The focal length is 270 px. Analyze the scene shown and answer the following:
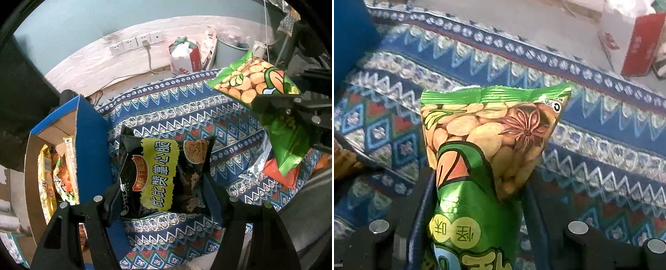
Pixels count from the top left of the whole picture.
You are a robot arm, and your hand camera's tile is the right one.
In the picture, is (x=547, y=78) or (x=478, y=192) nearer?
(x=478, y=192)

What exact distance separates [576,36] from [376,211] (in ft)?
2.617

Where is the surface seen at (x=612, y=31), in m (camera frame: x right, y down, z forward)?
(0.303, -0.266, 0.638)

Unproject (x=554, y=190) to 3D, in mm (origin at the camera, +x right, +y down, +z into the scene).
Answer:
(59, 61, 289)

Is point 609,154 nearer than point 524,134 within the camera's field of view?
No

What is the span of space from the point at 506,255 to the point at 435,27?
1.035 feet

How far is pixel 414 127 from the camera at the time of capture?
0.296m

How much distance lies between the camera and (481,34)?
329 millimetres

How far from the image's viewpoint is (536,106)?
0.382 ft

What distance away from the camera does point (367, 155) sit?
0.273 meters

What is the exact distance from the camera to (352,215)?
251mm

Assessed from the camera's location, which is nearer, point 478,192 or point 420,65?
point 478,192

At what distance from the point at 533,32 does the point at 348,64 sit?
0.652m

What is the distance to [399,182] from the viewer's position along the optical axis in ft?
0.899

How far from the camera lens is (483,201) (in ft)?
0.311

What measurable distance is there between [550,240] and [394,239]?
1.85 inches

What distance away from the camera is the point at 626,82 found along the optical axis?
310mm
